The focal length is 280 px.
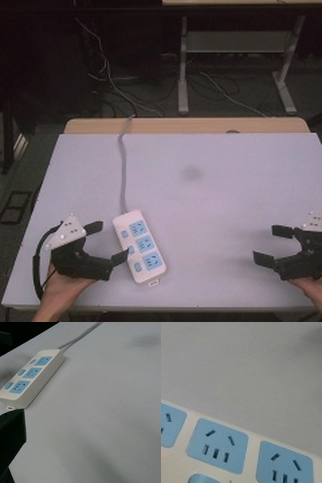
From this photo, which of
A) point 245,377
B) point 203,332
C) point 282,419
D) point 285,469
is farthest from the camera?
point 203,332

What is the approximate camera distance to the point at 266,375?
0.307 m

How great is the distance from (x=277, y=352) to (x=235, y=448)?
201 mm

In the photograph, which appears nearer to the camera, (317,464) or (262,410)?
(317,464)

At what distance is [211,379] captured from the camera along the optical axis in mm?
272

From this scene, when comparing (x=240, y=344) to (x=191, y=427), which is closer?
(x=191, y=427)

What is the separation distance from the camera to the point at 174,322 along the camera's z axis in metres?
0.333

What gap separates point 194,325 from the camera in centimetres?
34.2

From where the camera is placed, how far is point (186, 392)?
246 millimetres

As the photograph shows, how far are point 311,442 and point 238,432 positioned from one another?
0.291 ft

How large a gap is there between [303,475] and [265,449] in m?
0.026

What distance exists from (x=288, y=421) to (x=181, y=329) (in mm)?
164

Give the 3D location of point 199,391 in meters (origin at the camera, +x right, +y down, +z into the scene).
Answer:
(-0.038, -0.010, 0.253)

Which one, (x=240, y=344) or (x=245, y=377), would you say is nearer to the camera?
(x=245, y=377)

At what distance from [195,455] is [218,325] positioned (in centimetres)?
23.6

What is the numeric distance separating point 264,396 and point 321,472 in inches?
4.23

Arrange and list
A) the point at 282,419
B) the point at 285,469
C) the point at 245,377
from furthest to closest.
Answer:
the point at 245,377 → the point at 282,419 → the point at 285,469

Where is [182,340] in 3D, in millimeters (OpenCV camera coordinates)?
(-65, -69, 307)

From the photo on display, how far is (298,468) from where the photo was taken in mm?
182

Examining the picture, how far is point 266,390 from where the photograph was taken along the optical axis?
28.8 cm

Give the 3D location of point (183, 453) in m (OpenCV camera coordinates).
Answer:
(-0.033, 0.030, 0.160)

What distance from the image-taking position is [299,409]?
28.1 centimetres

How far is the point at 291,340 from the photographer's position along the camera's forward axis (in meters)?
0.387
